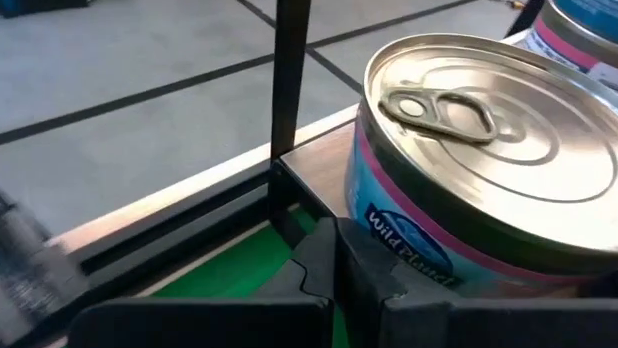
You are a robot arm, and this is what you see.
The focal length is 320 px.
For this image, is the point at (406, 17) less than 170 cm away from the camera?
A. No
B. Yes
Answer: A
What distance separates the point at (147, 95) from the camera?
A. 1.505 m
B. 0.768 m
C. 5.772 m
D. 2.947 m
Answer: A
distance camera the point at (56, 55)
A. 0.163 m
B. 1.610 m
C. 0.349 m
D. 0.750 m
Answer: B
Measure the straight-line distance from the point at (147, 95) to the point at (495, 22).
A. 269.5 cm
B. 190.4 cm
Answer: A
